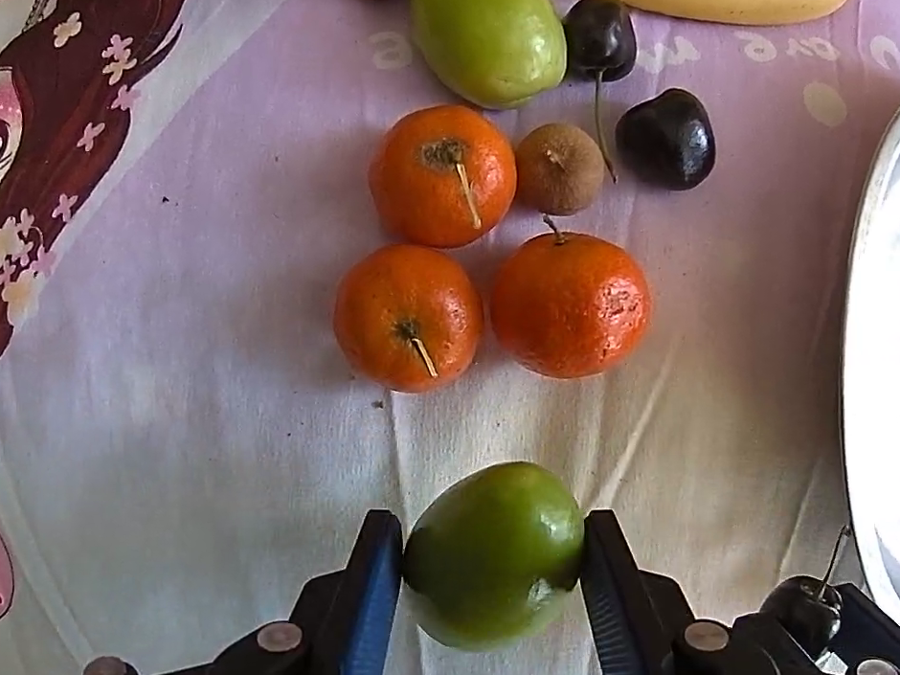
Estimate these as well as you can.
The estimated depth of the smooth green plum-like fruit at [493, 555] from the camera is 10.3 centimeters.
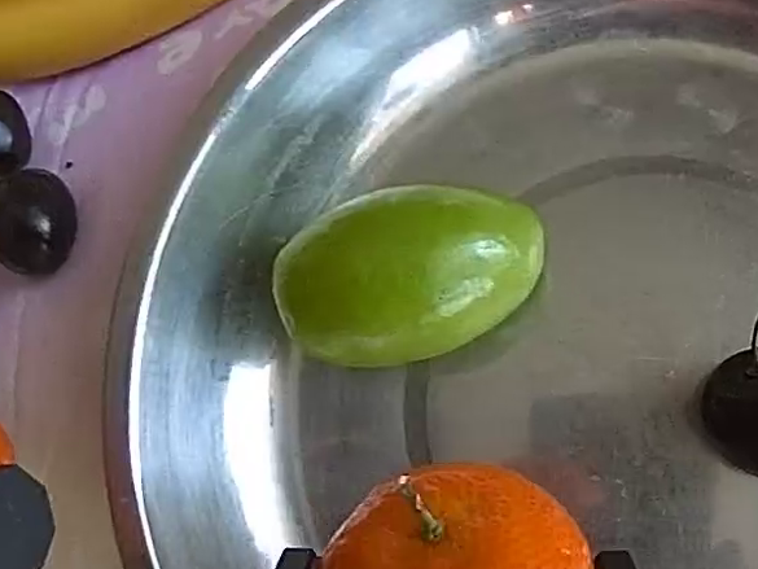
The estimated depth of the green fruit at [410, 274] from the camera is 16.0 centimeters.
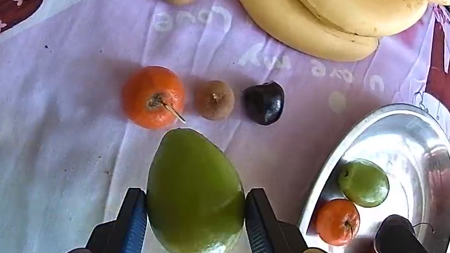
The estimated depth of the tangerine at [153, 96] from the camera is 17.8 centimeters.
